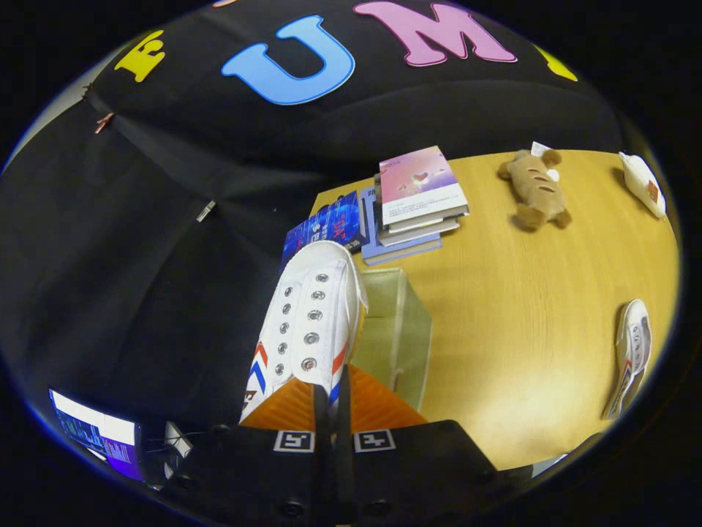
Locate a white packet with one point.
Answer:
[643, 182]

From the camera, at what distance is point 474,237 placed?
16.09 inches

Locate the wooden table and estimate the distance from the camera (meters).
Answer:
(518, 307), 0.300 meters

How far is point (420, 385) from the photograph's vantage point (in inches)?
11.29

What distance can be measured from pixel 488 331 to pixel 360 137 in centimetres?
62.3

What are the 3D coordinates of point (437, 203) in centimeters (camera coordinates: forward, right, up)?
(37.9, 14.8, 11.8)

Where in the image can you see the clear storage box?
(397, 330)

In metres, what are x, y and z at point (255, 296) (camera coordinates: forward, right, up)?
(0.915, -0.388, -0.151)

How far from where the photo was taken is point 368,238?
47.6 centimetres

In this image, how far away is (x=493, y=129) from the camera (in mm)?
471

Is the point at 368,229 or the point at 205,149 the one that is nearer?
the point at 368,229

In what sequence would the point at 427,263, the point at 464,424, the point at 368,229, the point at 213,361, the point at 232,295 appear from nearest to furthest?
the point at 464,424
the point at 427,263
the point at 368,229
the point at 213,361
the point at 232,295

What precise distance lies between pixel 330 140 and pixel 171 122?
57.5 centimetres

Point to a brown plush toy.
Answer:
[534,189]

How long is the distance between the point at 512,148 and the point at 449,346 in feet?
2.128

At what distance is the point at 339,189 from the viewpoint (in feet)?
2.373

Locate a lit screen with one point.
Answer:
(97, 432)

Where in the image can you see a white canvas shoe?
(308, 321)

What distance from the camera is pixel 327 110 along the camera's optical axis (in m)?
0.516

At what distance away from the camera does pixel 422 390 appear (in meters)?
0.299

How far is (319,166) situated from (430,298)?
0.584 meters

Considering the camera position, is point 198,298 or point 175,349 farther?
point 198,298

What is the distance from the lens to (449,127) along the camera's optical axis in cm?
50.8
